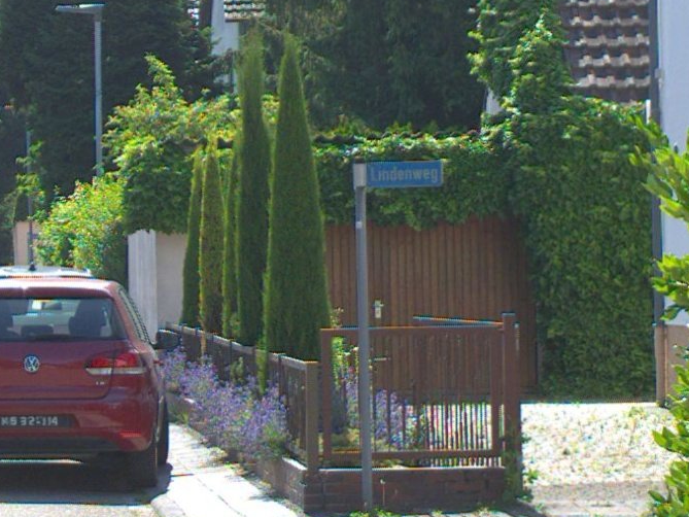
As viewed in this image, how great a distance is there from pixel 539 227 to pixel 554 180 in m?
1.28

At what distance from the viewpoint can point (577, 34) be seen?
37.0 m

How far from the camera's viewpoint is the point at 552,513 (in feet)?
70.4

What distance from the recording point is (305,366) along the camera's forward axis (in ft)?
80.3

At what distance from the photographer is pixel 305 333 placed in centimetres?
2464

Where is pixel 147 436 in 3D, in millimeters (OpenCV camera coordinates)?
(-1352, 1211, 24228)

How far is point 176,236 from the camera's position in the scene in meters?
39.0

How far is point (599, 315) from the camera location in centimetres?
3648

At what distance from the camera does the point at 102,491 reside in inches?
964

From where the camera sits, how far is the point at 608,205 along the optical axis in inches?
1421

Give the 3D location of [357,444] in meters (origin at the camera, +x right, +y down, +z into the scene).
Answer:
(0.08, 1.14, 21.84)

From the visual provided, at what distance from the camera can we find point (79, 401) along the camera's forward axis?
24450 millimetres

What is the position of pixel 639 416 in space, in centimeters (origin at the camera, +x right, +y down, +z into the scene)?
(250, 133, 3016)
